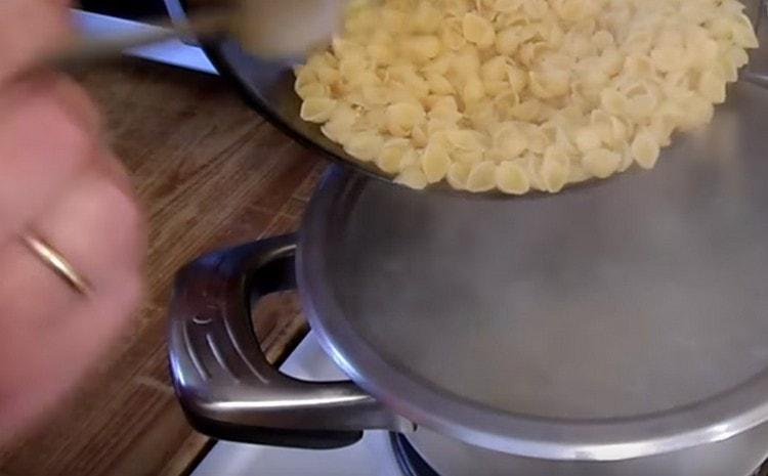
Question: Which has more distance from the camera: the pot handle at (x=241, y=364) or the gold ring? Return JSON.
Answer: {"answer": "pot handle"}

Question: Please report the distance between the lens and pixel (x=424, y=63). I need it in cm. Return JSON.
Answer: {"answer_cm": 62.9}

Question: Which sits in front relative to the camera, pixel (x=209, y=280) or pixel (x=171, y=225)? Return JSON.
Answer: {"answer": "pixel (x=209, y=280)"}

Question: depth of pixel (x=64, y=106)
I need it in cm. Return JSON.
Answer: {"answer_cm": 43.7}

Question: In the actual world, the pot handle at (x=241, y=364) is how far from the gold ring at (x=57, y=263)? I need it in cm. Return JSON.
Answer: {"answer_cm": 18.4}

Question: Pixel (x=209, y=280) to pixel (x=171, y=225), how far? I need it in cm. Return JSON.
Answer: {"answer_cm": 16.5}

